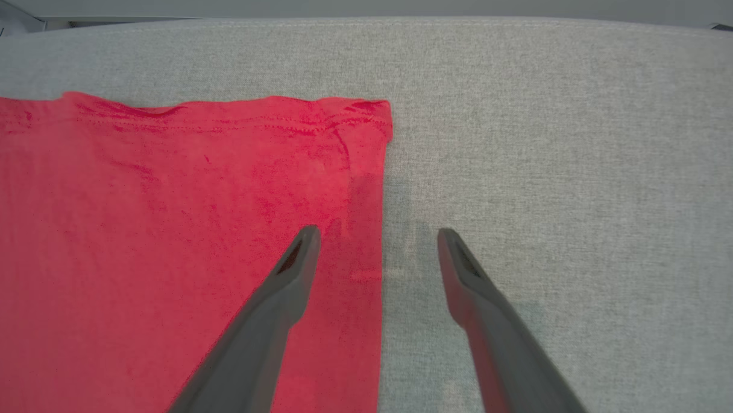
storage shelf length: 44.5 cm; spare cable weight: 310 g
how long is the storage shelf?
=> 44.5 cm
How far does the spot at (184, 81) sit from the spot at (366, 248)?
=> roughly 13.4 cm
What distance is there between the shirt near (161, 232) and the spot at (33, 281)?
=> roughly 8.1 cm
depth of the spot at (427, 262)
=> roughly 14.3 cm
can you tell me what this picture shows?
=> a red piece of fabric lies spread on a grey textured surface, with two dark gripper fingers reaching in from the bottom.
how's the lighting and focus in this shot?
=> the light is fairly dim and even, and the cloth is in focus while the gripper fingers look a bit soft.
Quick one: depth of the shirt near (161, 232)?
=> roughly 15.2 cm
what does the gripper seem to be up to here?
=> probably handling or folding a cloth
